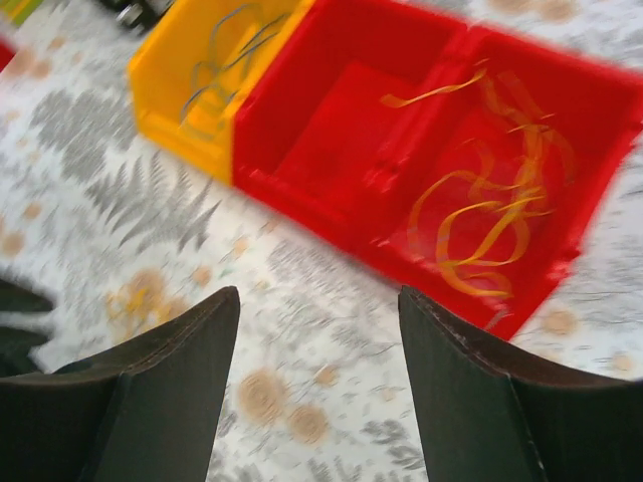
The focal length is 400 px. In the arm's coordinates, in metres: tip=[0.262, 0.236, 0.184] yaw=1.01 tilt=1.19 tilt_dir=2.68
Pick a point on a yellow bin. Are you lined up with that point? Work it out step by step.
Yellow bin: pixel (211, 49)
Going straight down, the gripper lands at: (370, 334)
Error right in the image ≈ -0.140 m
Error up in the image ≈ 0.268 m
Image right, in the arm's axes = (cos(yaw), sin(yaw)) = (cos(1.01), sin(1.01)) = (0.532, 0.847)
Image up, in the arm's axes = (-sin(yaw), cos(yaw)) = (-0.847, 0.532)
Move = error right × image right + error up × image up = -0.140 × (0.532, 0.847) + 0.268 × (-0.847, 0.532) = (-0.301, 0.024) m
Goal = tip + move = (0.262, 0.236) + (-0.301, 0.024) = (-0.039, 0.260) m
Distance to move = √((-0.301)² + 0.024²) = 0.302 m
Lined up (within 0.02 m)? 0.302 ≥ 0.02, so no
